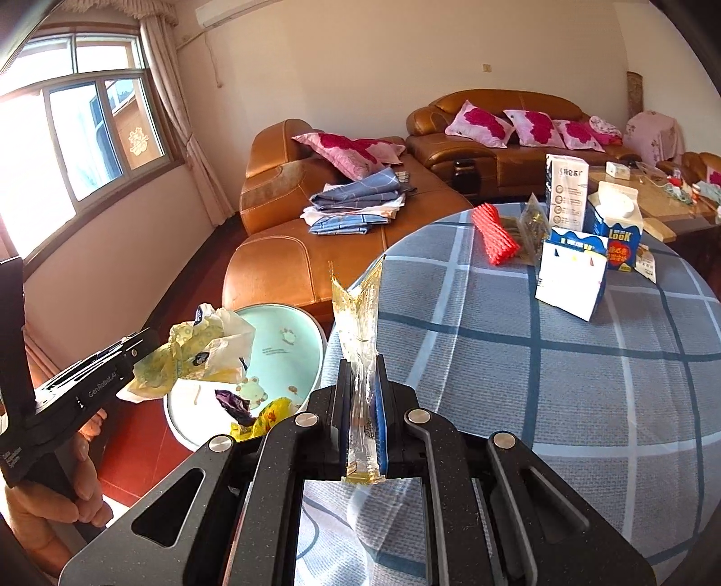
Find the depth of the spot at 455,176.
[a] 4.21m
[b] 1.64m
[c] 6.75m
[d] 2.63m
[b]
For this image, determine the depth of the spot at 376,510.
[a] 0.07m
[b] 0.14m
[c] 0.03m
[b]
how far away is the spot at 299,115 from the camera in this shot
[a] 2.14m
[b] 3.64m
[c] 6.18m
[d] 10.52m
[a]
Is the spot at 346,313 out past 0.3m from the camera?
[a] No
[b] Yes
[a]
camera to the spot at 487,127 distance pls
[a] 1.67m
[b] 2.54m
[a]
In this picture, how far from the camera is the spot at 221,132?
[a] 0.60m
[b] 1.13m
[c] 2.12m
[c]
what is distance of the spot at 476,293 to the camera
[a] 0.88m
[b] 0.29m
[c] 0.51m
[b]
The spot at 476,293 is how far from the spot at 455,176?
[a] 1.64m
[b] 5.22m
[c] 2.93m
[a]
